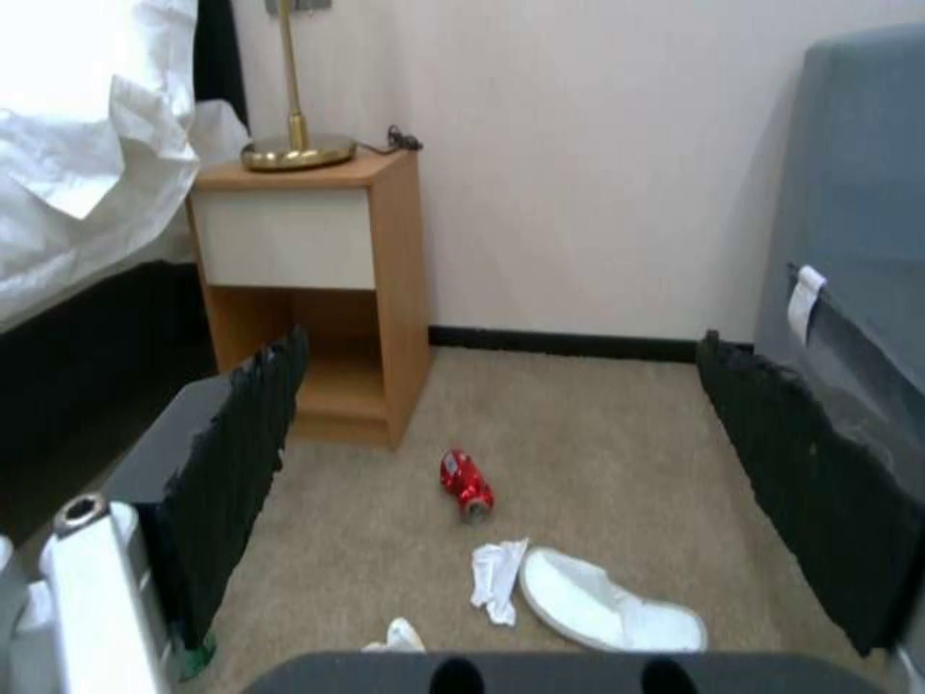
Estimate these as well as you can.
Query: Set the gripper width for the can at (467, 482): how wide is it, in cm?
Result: 7.4
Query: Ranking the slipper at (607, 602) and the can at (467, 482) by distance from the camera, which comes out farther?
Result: can
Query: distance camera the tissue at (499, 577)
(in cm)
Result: 74.8
